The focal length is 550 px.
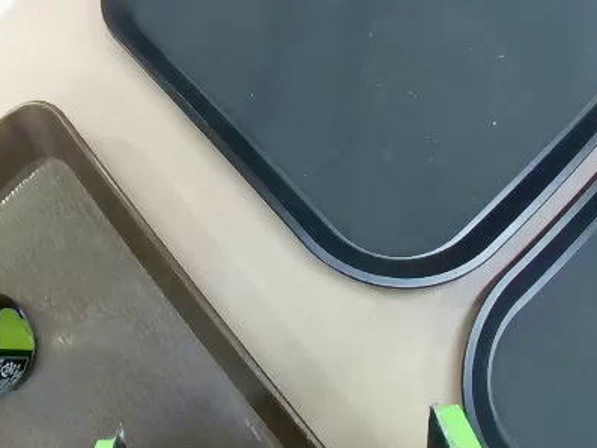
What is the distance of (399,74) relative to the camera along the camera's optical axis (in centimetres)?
26.5

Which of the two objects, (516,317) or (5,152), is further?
(5,152)

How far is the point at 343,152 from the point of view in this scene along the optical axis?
25.9cm

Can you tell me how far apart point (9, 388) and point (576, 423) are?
0.909 ft

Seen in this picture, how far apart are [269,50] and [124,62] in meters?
0.082

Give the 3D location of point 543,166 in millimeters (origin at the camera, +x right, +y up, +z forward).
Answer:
(120, 30, 249)

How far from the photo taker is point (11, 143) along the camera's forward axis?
26.0cm

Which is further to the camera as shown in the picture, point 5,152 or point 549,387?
point 5,152

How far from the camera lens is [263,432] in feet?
0.758

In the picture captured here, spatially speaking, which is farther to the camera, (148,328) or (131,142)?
(131,142)

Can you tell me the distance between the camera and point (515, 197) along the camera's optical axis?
0.810ft

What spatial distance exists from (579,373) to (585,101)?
0.136 metres

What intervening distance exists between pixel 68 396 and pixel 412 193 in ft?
0.634

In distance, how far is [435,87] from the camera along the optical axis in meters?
0.262

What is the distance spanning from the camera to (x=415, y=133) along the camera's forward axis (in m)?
0.258

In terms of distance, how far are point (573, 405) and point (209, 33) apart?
262mm

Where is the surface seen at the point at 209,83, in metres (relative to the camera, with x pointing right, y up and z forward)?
(-0.044, 0.073, 0.273)

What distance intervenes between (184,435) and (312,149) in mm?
147

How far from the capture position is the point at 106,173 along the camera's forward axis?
262 millimetres

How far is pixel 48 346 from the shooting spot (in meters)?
0.247

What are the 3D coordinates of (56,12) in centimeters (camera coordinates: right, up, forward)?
(-14.5, 13.4, 29.7)
